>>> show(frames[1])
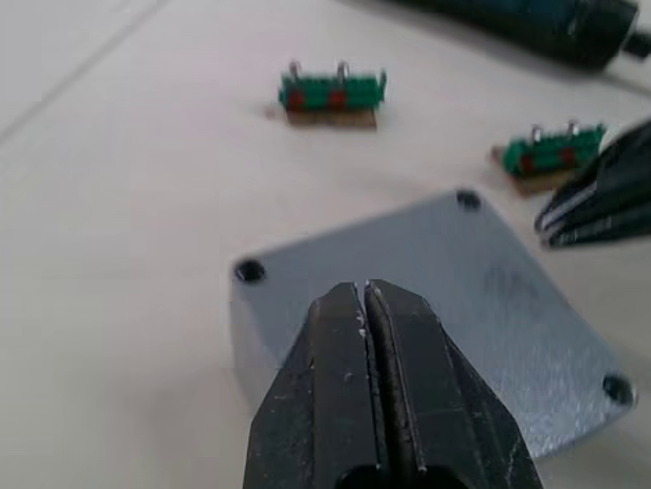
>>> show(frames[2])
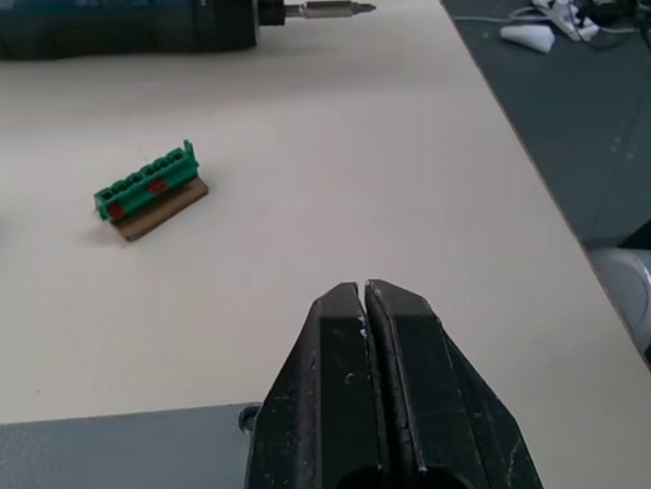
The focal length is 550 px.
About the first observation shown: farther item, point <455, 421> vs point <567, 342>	Point <567, 342>.
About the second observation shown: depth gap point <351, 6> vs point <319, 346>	0.26 metres.
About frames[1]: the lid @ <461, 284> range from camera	0.14 metres.
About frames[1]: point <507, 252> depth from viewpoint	0.15 metres.
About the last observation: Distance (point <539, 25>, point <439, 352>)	1.54 metres.
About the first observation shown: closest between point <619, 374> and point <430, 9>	Point <619, 374>.
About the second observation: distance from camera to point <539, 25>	1.40 metres.
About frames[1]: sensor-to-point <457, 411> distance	0.06 metres.
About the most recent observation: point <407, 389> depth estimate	0.06 metres.
